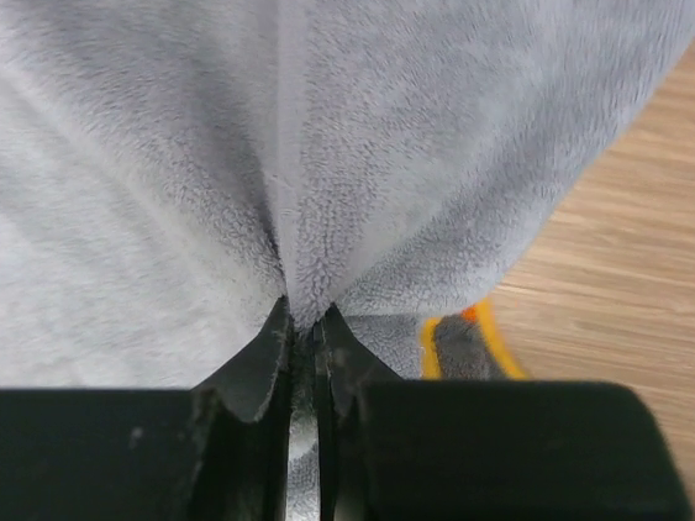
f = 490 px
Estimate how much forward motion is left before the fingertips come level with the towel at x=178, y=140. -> 4.7 cm
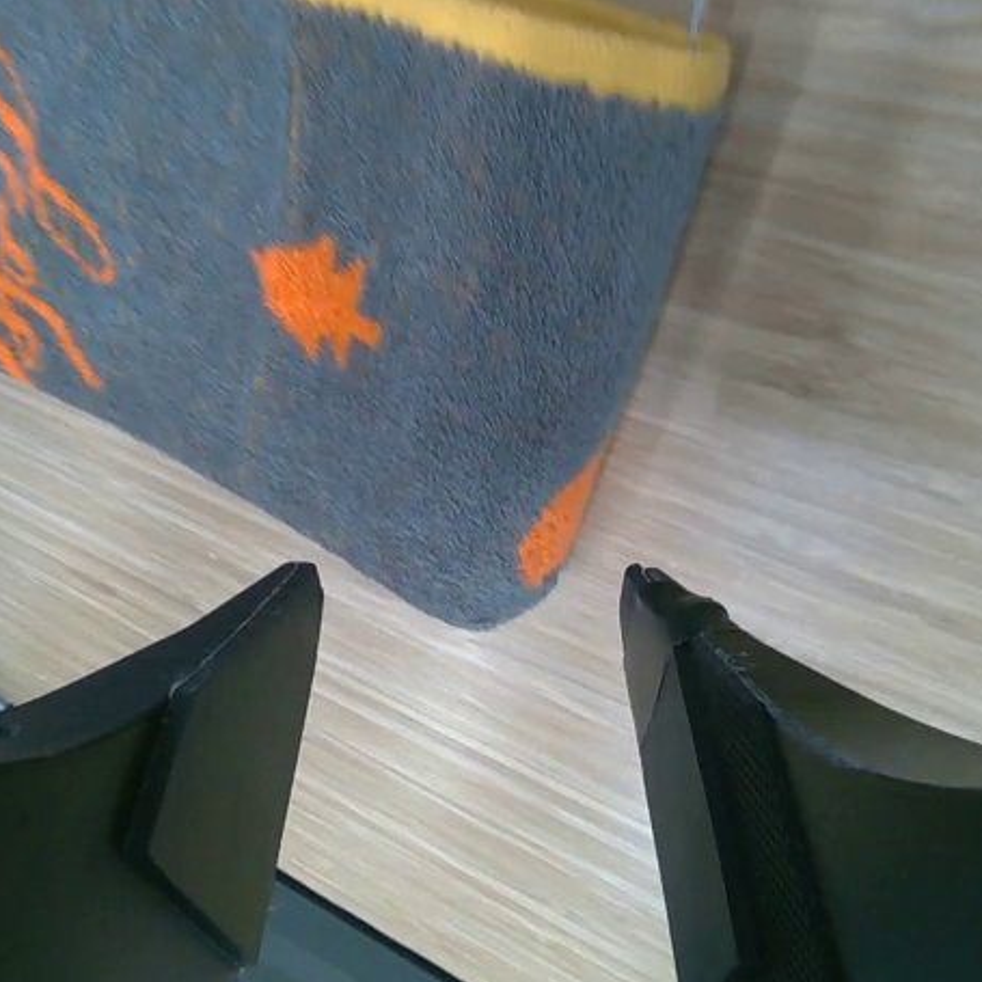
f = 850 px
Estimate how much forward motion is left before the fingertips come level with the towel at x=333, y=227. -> 7.1 cm
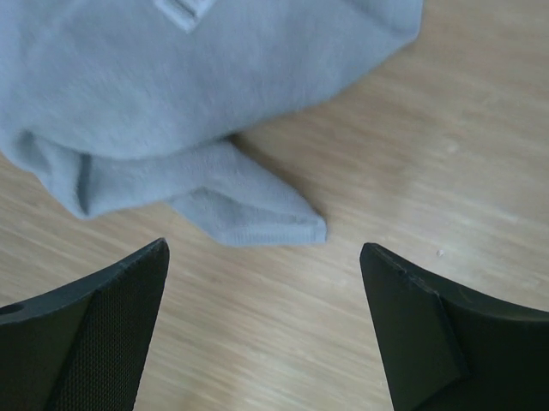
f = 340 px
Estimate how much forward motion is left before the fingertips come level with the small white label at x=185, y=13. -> 14.5 cm
